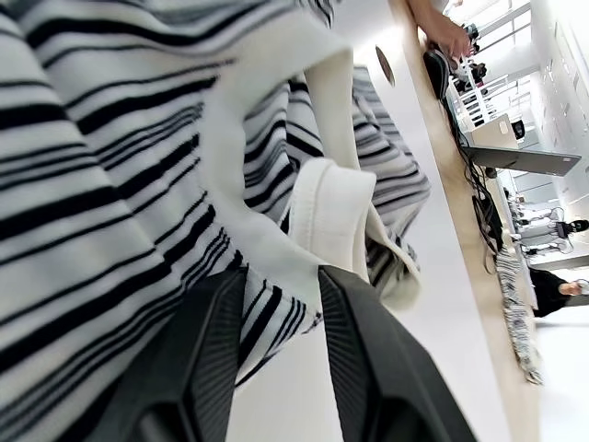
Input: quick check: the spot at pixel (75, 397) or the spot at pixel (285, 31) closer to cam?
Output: The spot at pixel (75, 397).
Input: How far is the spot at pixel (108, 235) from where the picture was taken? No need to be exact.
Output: Approx. 7 centimeters.
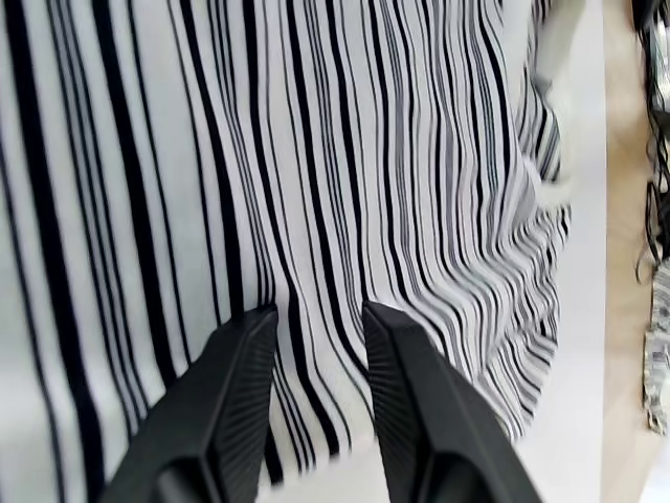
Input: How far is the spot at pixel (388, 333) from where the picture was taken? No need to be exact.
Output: Approx. 7 centimeters.
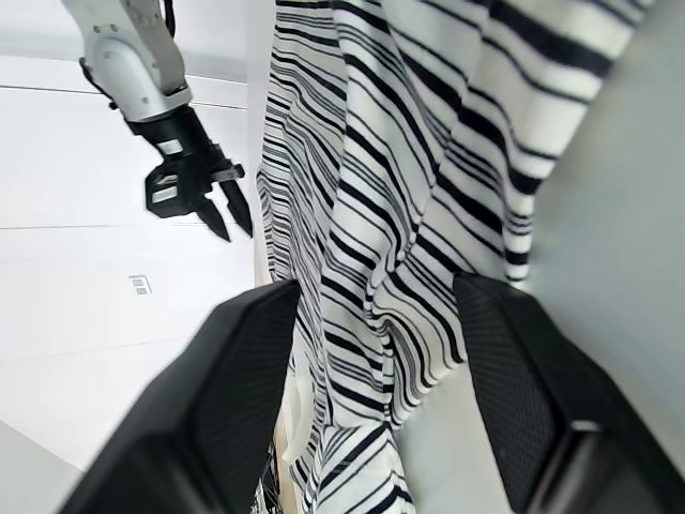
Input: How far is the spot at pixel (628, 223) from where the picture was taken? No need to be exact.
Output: Approx. 7 centimeters.
